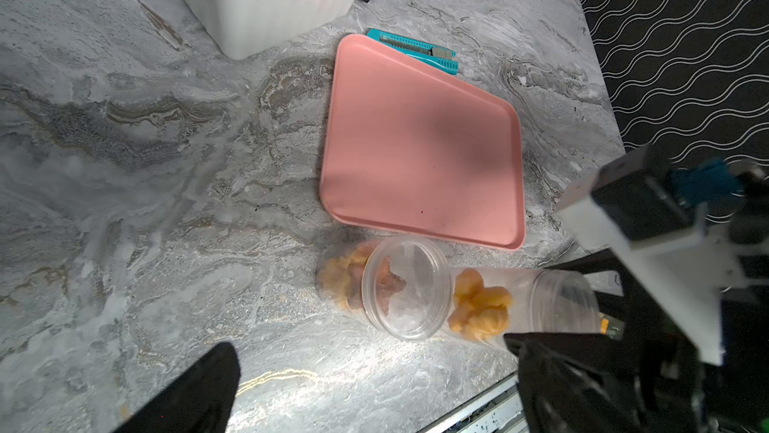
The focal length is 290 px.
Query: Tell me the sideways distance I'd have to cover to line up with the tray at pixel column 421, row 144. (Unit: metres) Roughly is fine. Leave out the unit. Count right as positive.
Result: 0.05
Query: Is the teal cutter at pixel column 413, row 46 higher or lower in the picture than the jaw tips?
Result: higher
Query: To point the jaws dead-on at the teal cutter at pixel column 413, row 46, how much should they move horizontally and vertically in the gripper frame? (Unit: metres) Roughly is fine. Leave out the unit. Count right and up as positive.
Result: 0.05, 0.08
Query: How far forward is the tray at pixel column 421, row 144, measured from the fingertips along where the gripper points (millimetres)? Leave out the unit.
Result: 304
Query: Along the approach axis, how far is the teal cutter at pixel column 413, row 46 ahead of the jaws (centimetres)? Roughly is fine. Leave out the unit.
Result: 38
